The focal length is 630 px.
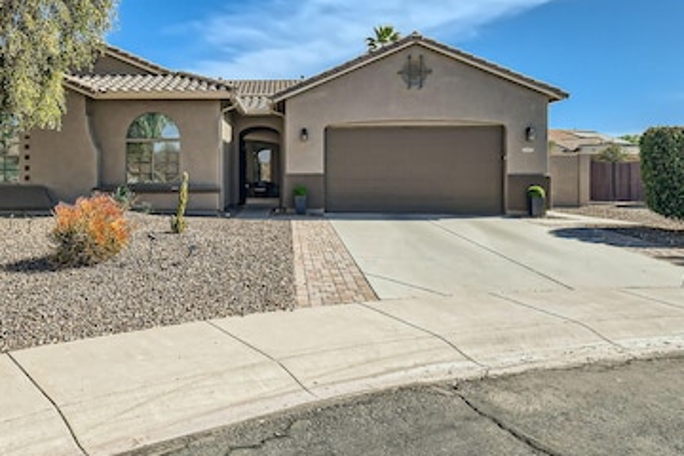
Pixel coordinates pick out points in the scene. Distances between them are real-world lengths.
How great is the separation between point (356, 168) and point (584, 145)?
13.8 m

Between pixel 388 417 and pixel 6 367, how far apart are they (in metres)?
3.07

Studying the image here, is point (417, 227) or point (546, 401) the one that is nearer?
point (546, 401)

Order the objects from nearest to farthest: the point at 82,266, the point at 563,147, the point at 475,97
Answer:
1. the point at 82,266
2. the point at 475,97
3. the point at 563,147

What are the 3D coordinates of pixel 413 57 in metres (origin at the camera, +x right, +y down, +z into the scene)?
(2.06, -5.05, 18.56)

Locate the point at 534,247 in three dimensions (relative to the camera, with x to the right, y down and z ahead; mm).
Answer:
(3648, 336, 12758)

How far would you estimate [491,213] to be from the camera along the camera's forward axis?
1942 centimetres

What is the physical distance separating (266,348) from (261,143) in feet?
76.9

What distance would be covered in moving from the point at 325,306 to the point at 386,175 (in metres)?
12.2

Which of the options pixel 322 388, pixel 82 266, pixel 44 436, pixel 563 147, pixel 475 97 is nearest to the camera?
pixel 44 436

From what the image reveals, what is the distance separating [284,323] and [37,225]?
369 inches

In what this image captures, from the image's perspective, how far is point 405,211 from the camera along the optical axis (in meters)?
19.3

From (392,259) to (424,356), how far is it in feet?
16.7

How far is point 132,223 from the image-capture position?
1242 cm

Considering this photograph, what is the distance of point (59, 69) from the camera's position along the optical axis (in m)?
12.8

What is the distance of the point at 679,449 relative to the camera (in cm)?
442

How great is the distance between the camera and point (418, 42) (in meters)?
18.4

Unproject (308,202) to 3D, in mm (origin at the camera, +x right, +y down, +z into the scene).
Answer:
(-1049, -807, 19000)

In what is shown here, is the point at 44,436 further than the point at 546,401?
No

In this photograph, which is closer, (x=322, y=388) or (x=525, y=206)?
(x=322, y=388)

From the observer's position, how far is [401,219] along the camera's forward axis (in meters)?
17.6

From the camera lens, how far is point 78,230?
28.9 feet

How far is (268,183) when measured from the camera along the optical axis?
30.1m
